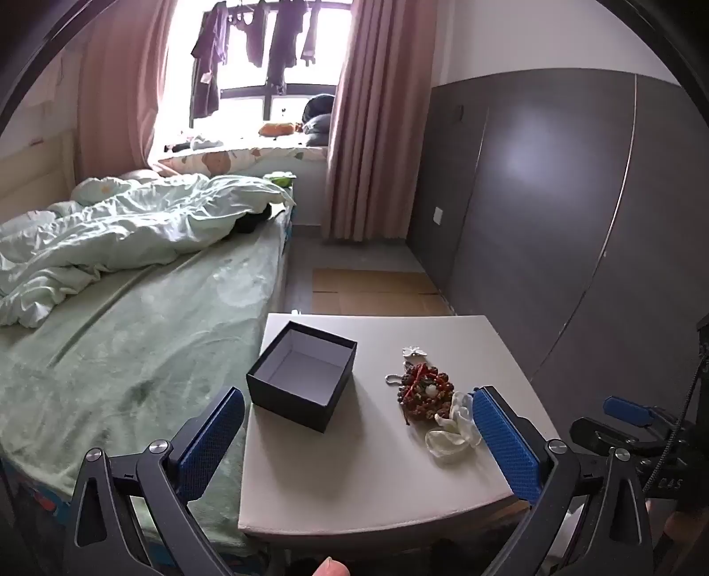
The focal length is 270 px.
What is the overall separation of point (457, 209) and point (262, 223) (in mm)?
918

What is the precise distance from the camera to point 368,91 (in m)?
1.203

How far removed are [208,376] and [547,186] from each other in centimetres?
99.8

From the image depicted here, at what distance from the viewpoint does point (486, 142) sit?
914mm

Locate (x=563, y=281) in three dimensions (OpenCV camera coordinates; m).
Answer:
(0.606, -0.077, 0.628)

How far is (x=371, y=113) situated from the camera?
1.277m

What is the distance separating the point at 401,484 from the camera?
0.839ft

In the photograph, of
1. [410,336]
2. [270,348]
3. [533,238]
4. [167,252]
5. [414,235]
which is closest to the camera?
[270,348]

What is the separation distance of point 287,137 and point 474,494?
93.47 inches

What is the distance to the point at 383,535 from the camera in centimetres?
21.8

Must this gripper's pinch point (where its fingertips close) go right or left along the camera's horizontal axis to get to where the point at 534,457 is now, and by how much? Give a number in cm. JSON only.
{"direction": "right", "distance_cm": 5.5}

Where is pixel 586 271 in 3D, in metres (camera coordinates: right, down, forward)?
(0.623, -0.099, 0.538)

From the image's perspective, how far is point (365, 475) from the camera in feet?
0.863

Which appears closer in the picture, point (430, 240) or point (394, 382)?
point (394, 382)

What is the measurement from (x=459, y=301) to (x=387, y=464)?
1081mm

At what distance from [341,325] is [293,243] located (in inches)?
55.97

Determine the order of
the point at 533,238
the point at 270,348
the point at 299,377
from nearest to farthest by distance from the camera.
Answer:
the point at 270,348 → the point at 299,377 → the point at 533,238

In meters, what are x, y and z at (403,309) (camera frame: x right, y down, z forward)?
(0.224, 0.009, 1.288)

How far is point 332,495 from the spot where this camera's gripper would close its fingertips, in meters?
0.197

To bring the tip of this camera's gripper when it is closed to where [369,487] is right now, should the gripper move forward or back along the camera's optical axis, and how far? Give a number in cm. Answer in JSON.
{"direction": "forward", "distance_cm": 12.0}

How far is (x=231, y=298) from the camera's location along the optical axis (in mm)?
501

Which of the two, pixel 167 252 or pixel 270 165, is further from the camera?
pixel 270 165

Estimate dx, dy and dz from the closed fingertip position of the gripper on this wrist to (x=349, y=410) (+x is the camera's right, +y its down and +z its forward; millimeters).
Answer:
(-9, 98, 206)

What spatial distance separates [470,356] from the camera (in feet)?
1.430

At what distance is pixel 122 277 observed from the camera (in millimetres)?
504

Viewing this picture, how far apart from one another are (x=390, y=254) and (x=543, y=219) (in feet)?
3.796

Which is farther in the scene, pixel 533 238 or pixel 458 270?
pixel 458 270
